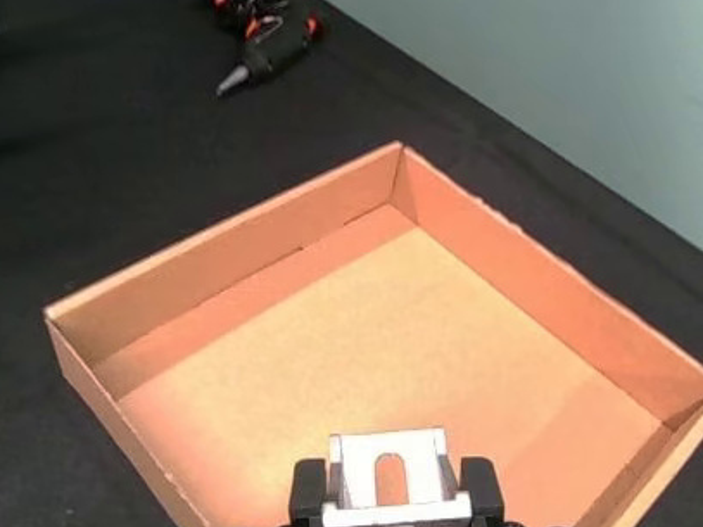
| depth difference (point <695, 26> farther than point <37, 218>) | 27 cm. |
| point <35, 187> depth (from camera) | 36 cm. |
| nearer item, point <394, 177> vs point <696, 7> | Point <394, 177>. |
